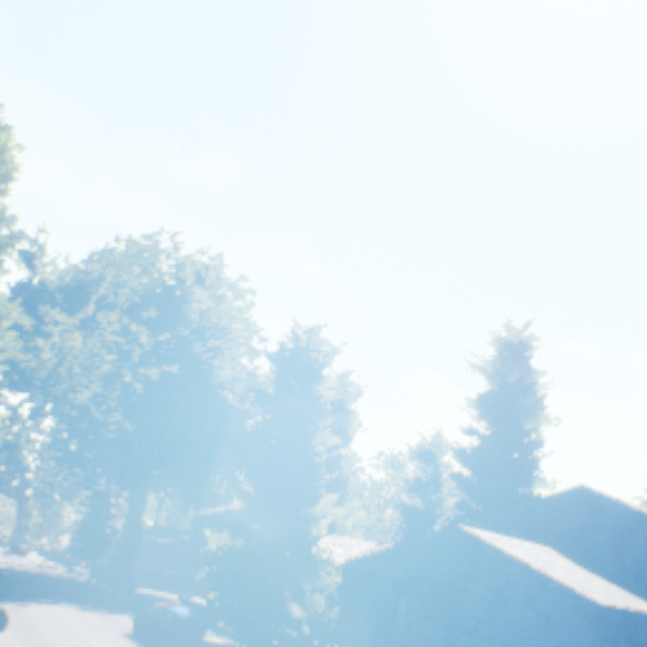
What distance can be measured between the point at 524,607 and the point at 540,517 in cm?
1235

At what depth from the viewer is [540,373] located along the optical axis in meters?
62.7

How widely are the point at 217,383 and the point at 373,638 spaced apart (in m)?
38.4

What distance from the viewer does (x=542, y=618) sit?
29.3 meters

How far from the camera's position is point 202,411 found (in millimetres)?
73114

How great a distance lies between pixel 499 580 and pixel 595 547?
10.3 metres

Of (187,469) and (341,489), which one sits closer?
(341,489)

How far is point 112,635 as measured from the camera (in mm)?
34668

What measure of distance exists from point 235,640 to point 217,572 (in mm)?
4696

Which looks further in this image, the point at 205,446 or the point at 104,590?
the point at 205,446

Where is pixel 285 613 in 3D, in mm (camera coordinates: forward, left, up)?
(36705, 1649, -13409)

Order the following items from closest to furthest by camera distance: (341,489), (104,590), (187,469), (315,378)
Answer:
(315,378) → (104,590) → (341,489) → (187,469)

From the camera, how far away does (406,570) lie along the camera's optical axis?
3440 centimetres

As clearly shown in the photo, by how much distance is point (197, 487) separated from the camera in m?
72.1

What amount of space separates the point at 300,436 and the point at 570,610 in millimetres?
15398

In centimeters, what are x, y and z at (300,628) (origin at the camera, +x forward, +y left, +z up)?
(3635, 95, -1398)

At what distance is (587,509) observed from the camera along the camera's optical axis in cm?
3997

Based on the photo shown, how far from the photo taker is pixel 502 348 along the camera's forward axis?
209ft

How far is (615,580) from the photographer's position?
116 ft

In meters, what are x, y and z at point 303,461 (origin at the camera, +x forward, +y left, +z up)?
(38.39, 0.87, -6.73)

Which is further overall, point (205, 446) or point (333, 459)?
point (205, 446)

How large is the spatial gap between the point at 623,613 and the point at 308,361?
17941mm

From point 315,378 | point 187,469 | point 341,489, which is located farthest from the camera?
point 187,469
